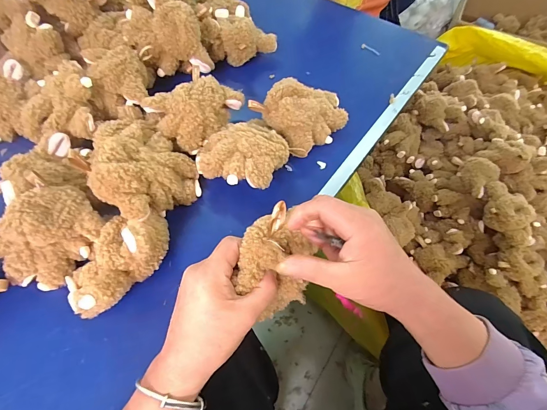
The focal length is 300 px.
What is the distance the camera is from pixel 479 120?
0.706 meters

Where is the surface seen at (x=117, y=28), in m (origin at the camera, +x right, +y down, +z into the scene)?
(-0.244, -0.277, 0.471)

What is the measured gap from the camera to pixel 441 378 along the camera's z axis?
11.20 inches

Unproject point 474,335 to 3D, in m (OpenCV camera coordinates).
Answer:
(0.177, 0.115, 0.264)

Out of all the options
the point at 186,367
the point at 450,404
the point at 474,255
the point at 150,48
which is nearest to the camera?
the point at 186,367

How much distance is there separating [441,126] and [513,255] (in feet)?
1.087

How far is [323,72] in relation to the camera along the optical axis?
52.9cm

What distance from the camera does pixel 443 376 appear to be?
281mm

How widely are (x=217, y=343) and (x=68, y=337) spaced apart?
0.188m

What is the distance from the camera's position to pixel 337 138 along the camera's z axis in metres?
0.446

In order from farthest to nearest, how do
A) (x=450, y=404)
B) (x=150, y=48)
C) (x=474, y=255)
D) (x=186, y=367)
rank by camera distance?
(x=474, y=255)
(x=150, y=48)
(x=450, y=404)
(x=186, y=367)

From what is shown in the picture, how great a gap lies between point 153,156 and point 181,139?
0.053 m

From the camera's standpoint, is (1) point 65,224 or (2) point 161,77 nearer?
(1) point 65,224

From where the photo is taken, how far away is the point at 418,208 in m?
0.690

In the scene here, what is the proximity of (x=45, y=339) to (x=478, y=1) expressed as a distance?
1851 millimetres

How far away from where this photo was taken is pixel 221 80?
1.707 feet

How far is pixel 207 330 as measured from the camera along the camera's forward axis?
0.250 meters

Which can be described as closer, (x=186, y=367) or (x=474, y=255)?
(x=186, y=367)

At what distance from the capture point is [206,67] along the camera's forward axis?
481mm

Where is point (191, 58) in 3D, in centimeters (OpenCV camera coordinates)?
(-12.8, -22.8, 46.6)

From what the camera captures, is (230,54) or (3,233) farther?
(230,54)

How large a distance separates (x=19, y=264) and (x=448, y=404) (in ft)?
1.524

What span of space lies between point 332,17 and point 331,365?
0.822 m
